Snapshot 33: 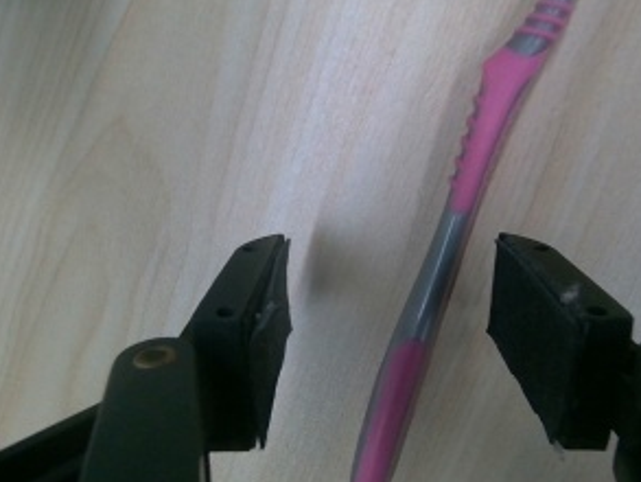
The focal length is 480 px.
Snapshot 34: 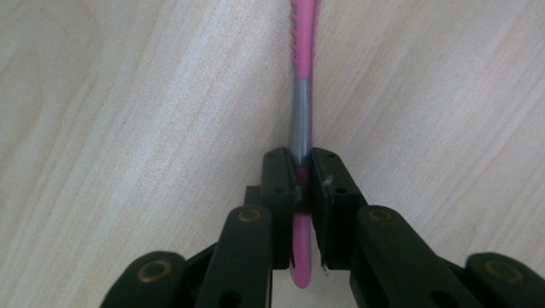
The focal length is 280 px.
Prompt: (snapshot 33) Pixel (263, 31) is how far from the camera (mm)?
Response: 124 mm.

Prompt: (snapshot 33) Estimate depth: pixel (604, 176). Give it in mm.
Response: 111 mm.

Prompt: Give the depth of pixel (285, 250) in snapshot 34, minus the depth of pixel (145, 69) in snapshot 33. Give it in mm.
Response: -52 mm.

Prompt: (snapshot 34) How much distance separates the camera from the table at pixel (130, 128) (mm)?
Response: 106 mm.

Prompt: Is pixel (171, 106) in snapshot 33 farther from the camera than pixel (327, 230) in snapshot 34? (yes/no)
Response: Yes.

